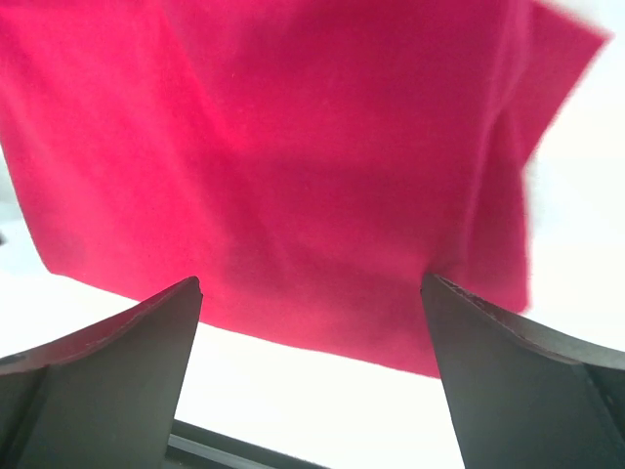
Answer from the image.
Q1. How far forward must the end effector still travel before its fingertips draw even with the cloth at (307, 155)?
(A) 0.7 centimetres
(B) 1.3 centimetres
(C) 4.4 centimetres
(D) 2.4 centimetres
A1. C

